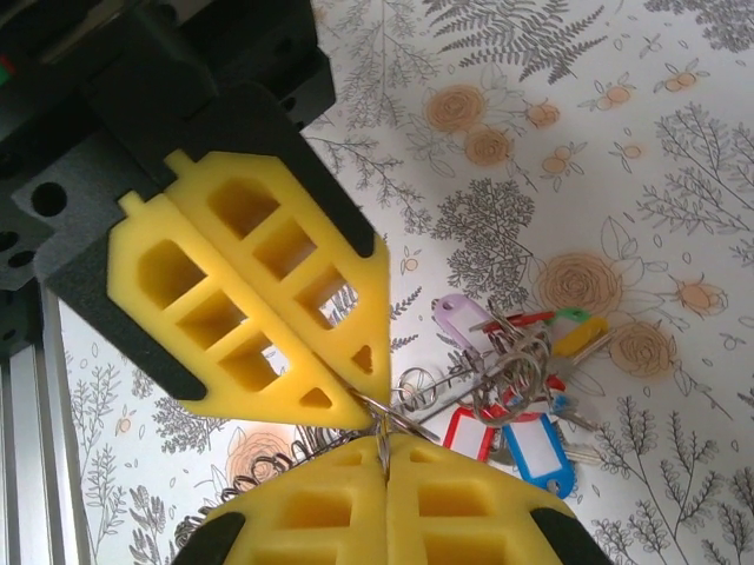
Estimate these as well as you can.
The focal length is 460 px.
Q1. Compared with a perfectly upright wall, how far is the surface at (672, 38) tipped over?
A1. 90 degrees

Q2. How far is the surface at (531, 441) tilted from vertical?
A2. 89 degrees

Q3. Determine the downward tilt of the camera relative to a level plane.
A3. 61 degrees

